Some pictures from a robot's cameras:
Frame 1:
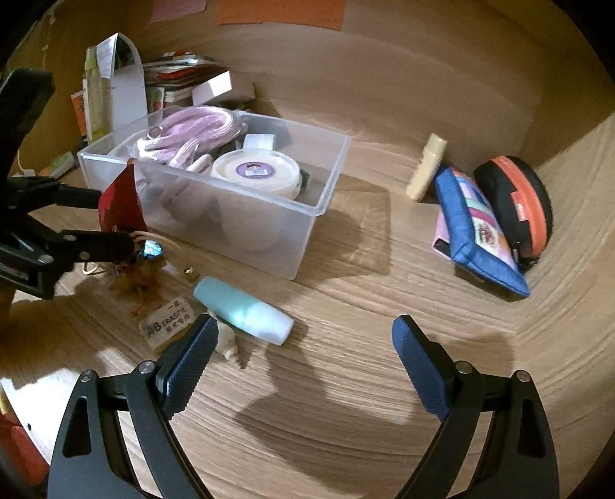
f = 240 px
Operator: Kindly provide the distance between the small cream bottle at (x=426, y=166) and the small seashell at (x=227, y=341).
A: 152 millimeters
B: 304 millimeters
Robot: B
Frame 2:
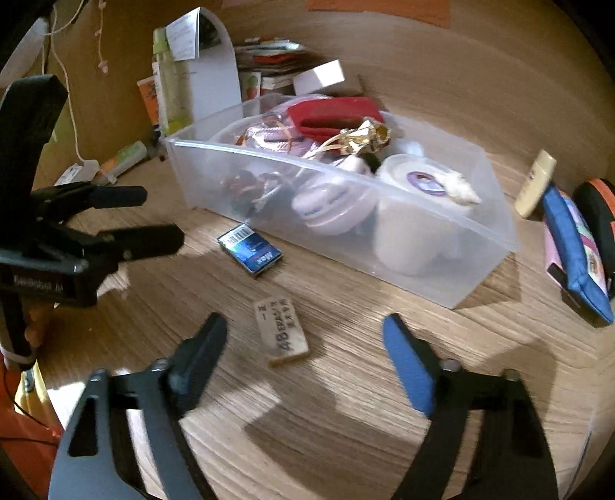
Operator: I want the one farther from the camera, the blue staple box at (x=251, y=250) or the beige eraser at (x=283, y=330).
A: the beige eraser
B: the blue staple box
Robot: B
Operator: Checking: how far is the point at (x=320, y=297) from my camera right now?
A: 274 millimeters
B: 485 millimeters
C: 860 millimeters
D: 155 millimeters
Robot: D
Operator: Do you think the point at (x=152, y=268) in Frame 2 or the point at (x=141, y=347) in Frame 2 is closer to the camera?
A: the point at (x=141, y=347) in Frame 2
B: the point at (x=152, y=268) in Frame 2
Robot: A
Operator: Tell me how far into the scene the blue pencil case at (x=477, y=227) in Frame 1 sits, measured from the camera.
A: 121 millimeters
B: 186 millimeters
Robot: B
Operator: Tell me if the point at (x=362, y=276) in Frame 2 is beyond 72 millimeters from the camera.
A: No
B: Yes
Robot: B
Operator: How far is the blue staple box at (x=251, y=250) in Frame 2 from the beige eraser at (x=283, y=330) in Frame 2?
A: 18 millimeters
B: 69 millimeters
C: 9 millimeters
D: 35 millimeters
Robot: B
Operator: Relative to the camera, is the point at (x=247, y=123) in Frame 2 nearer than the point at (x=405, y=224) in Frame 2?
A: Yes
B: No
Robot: B
